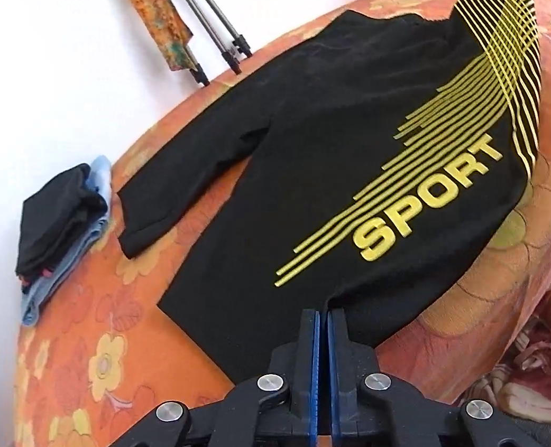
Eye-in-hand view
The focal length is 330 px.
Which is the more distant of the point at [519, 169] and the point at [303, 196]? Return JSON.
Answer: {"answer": "point at [303, 196]"}
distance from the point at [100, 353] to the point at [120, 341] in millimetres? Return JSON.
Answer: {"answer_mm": 35}
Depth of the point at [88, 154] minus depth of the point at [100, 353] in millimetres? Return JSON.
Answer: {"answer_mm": 322}
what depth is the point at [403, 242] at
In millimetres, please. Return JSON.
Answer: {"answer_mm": 166}
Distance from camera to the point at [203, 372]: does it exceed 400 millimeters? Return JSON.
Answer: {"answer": false}
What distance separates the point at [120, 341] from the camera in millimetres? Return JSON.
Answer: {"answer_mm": 249}
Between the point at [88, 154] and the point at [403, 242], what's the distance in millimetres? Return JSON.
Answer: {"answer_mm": 632}
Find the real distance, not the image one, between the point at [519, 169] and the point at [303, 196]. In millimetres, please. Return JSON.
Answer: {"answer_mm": 146}
